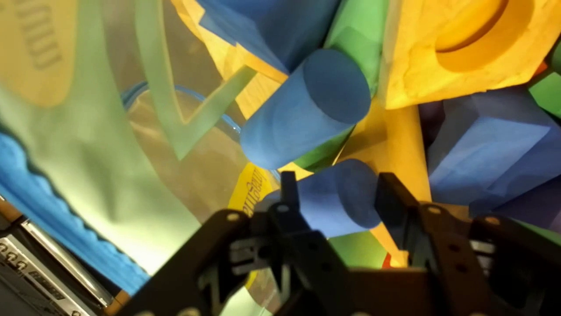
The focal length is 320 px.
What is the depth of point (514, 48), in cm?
14.6
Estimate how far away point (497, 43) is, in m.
0.149
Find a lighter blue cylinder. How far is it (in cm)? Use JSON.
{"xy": [293, 119], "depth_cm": 15.5}
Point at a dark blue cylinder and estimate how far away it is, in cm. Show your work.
Location: (326, 203)
Endpoints: (333, 166), (346, 234)
Size in the image = √((346 - 333)² + (234 - 166)²) = 69 px
Real size ≈ 3.5 cm
Depth = focal length × real size / size in the image = 320 × 3.5 / 69 = 16.2 cm
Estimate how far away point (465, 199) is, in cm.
20.8
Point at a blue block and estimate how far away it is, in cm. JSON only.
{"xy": [486, 153], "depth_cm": 17.8}
